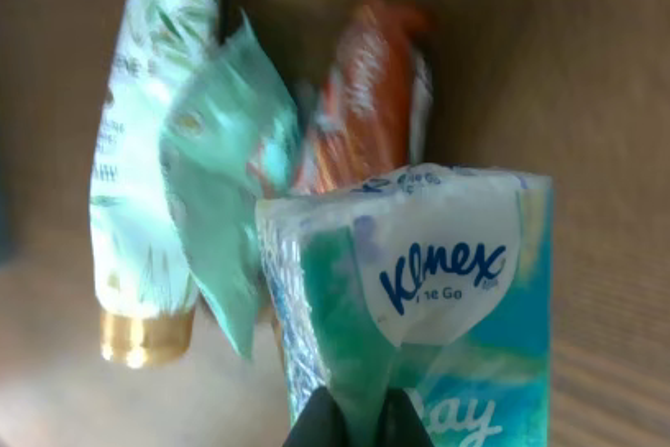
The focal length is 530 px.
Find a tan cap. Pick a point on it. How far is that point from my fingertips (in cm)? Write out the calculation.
Where the fingertips would meet: pixel (357, 415), depth ≈ 9.5 cm
Tan cap: pixel (142, 342), depth ≈ 26.9 cm
Ahead = object depth - fingertip depth = 26.9 - 9.5 = 17.4 cm
Right of the fingertips ≈ -10.9 cm
Down from the fingertips ≈ 2.7 cm
Straight-line distance = √(ahead² + right² + down²) = √(17.4² + (-10.9)² + 2.7²) = 20.7 cm
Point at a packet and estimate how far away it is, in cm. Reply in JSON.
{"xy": [404, 255], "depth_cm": 8.4}
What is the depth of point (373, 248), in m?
0.08
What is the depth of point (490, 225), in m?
0.09
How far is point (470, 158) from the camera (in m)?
0.18
